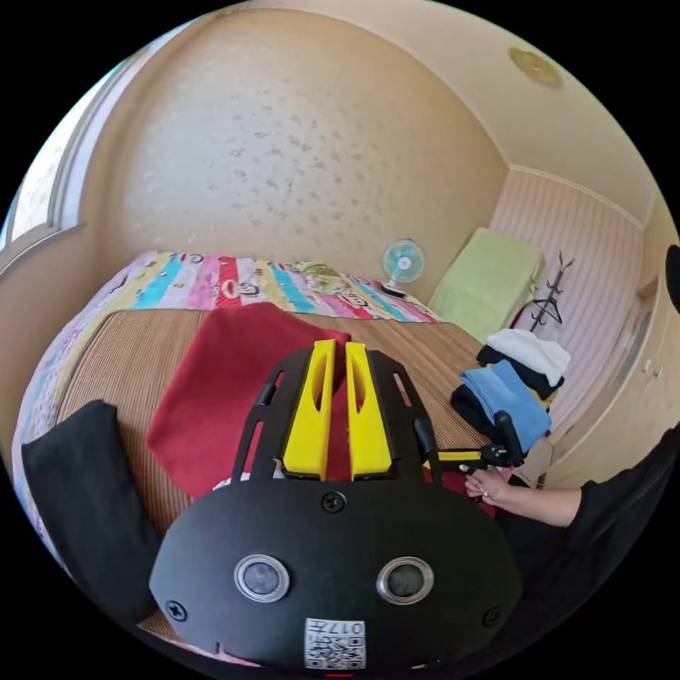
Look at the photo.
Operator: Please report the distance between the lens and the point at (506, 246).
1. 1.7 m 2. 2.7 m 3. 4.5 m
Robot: 1
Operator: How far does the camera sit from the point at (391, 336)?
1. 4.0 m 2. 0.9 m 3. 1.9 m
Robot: 2
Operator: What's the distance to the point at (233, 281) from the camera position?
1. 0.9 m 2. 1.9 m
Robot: 1
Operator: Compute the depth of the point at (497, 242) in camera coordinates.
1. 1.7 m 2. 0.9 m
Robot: 1
